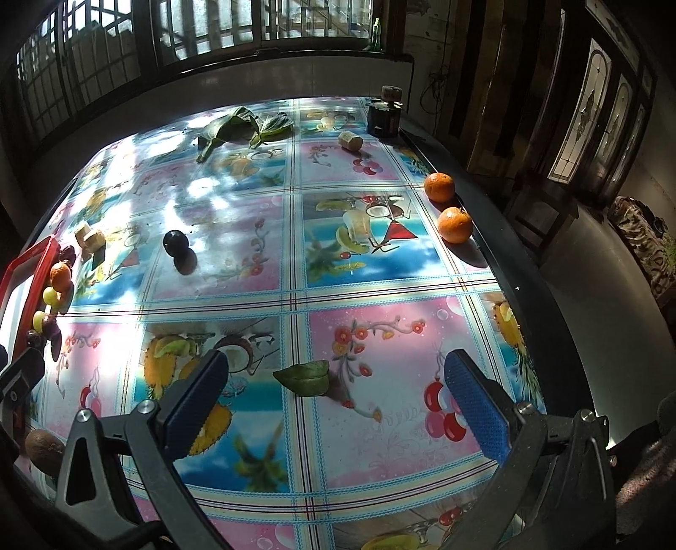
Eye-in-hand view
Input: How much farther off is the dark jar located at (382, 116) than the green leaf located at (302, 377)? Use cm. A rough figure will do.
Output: 20 centimetres
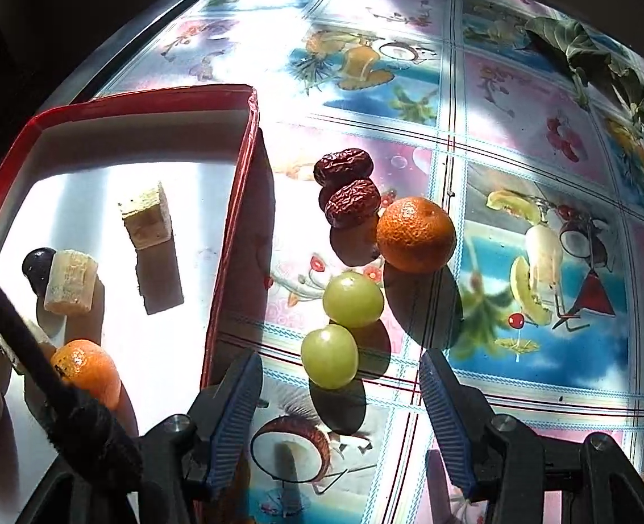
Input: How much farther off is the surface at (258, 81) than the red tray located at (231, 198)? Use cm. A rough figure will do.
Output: 9 centimetres
